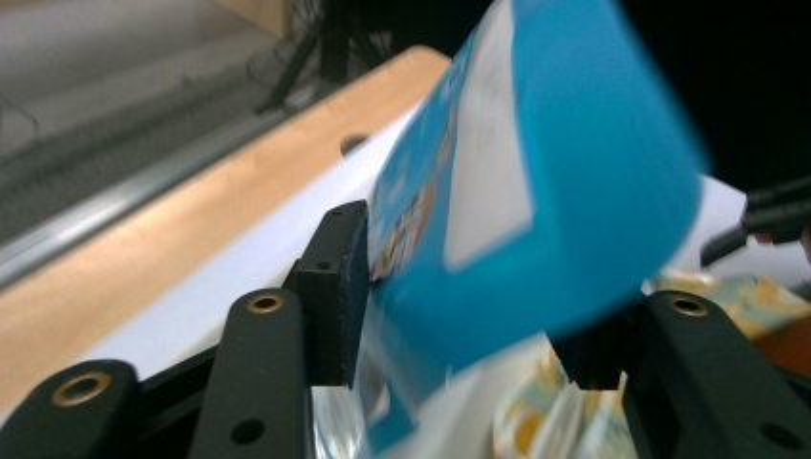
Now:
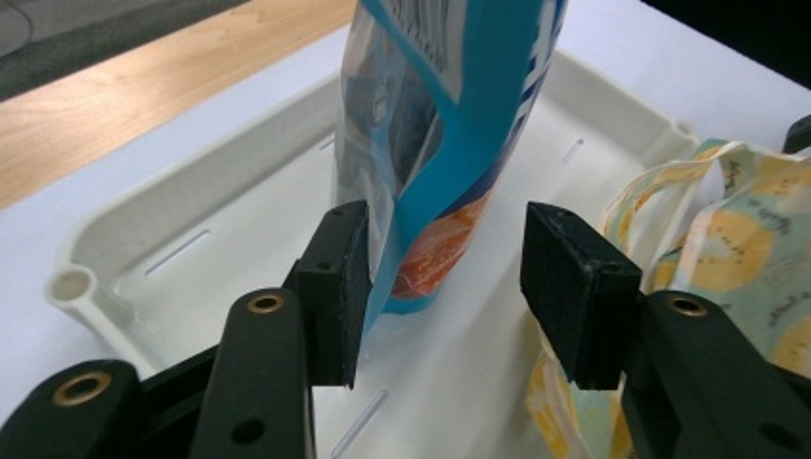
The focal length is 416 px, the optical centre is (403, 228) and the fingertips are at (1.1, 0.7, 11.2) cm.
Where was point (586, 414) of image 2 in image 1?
out of view
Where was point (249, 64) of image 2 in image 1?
[249, 211]
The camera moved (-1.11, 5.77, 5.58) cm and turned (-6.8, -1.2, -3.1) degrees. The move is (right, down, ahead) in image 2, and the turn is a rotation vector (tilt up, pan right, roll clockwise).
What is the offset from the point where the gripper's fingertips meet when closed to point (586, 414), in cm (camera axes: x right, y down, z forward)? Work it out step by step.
In image 1: out of view, so can't triangulate
Estimated depth ≈ 15.1 cm
Right of the camera = (x - centre x) · depth / focal length = (586 - 403) · 15.1 / 416 = 6.6 cm
Down from the camera = (y - centre y) · depth / focal length = (414 - 228) · 15.1 / 416 = 6.8 cm
Offset = (right, down, depth) - fingertips = (6.6, 6.8, 15.1) - (1.1, 0.7, 11.2) = (5.5, 6.1, 3.9) cm
Would the fingertips close on that exact spot? no
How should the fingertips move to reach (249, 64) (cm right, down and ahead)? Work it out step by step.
In image 1: (249, 211)
Lens distortion: small
With the camera's turn undone = (249, 211) rotated by (6.8, 1.2, 3.1) degrees = (259, 153)
Disparity in y = 153 - 64 = 89 px
Pixels from centre = 153 - 228 = -75 px
Depth = (focal length · move down - pixels from centre · move ahead) / disparity = (416 · 5.77 - (-75) · 5.58) / 89 = (2400.32 - (-418.5)) / 89 = 2818.82 / 89 = 31.7 cm
Right of the camera = (x - centre x) · depth / focal length = (249 - 403) · 31.7 / 416 = -11.7 cm
Down from the camera = (y - centre y) · depth / focal length = (64 - 228) · 31.7 / 416 = -12.5 cm
Offset = (right, down, depth) - fingertips = (-11.7, -12.5, 31.7) - (1.1, 0.7, 11.2) = (-12.8, -13.2, 20.5) cm
Would the fingertips close on that exact spot? no
